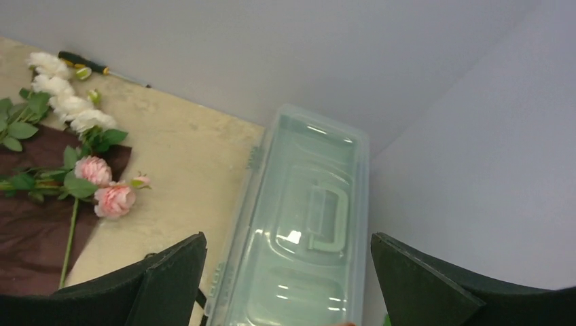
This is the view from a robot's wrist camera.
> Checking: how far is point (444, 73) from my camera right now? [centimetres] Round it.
It's about 56 centimetres away.
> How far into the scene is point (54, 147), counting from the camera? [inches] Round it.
That's 23 inches.
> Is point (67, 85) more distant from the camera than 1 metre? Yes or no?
No
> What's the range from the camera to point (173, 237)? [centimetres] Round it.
59 centimetres, roughly.
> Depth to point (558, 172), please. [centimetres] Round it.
34 centimetres from the camera.
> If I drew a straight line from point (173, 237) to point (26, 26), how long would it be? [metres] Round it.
roughly 0.57 metres
